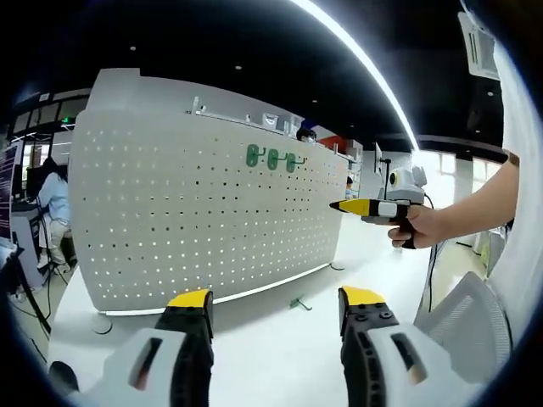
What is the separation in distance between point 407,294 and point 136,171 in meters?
0.71

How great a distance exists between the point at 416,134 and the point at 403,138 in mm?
469

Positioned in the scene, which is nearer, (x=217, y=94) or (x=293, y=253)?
(x=293, y=253)

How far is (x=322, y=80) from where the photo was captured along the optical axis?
2.32 metres

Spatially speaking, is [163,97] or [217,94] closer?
[163,97]

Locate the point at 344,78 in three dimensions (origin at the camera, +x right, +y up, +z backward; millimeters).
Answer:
(1136, 2084, -2181)

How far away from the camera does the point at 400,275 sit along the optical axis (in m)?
0.50

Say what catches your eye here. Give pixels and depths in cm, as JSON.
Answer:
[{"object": "small green hook assembly", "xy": [299, 302], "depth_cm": 37.9}, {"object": "white bench", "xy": [254, 356], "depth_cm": 21.5}, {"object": "white pegboard", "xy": [204, 221], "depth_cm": 30.2}]

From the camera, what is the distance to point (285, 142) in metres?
0.38

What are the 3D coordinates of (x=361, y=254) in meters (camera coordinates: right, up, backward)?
(0.385, -0.209, -0.707)

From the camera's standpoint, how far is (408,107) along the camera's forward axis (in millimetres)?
2478

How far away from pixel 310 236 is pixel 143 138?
46.0cm

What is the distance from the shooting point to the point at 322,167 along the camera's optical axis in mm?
477

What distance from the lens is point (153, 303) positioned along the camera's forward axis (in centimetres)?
25.3

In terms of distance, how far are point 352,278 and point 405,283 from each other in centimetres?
20.4

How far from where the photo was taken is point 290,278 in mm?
492

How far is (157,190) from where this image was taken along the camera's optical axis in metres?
0.24

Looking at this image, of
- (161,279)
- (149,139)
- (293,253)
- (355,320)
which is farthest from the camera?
(293,253)
